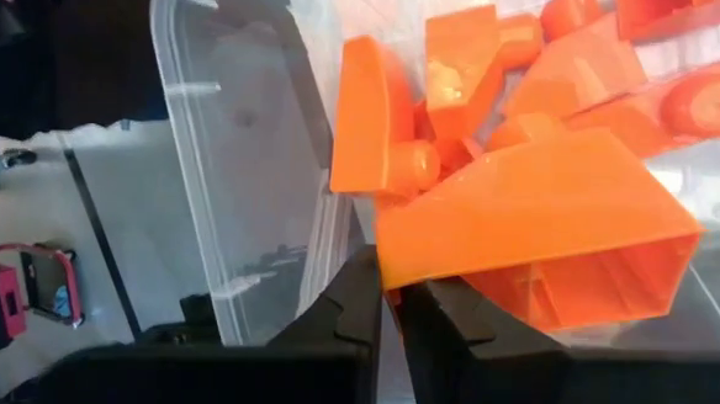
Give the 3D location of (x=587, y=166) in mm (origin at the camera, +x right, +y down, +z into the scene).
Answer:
(52, -8, 92)

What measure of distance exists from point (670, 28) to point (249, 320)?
234mm

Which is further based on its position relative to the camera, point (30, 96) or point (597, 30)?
point (30, 96)

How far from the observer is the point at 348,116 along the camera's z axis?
0.229 metres

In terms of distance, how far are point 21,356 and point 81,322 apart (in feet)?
2.305

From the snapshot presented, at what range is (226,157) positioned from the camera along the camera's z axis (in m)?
0.169

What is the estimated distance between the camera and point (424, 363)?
0.086 m

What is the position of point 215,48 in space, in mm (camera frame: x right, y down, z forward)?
(-61, -65, 166)

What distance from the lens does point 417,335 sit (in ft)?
0.294

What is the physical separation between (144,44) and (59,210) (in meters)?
1.500

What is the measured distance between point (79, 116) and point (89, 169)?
1.062m

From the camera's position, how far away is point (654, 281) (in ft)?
0.303

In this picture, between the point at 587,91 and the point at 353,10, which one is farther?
the point at 353,10

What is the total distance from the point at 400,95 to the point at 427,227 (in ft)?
0.530

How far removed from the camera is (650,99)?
189 millimetres

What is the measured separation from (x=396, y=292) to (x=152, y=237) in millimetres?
1702

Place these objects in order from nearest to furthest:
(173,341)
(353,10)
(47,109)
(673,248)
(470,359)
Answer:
(470,359) → (673,248) → (353,10) → (173,341) → (47,109)

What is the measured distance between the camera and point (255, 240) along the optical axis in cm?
18.6

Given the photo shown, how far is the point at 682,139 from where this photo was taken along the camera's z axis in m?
0.185

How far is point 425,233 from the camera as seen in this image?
0.089 meters

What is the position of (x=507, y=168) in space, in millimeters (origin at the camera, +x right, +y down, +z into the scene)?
(35, -8, 96)

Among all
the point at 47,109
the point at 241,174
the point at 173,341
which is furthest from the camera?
the point at 47,109

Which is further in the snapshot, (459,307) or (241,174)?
(241,174)
